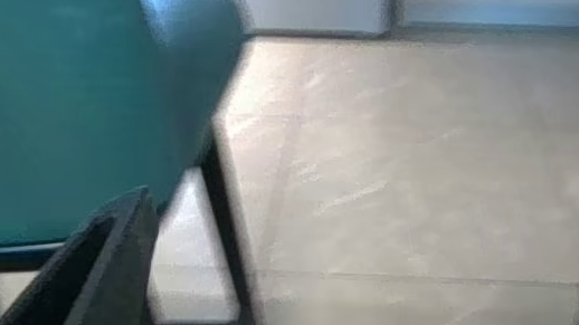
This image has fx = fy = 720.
3D dist point <481, 295> to point <349, 190>	40 cm
nearer the camera, point <348, 160> or point <508, 286>	point <508, 286>
depth reading for point <349, 190>	151 cm
straight-line distance point <256, 231> to point <181, 289>	21 cm
more distant: point <256, 231> or point <201, 74>	point <256, 231>
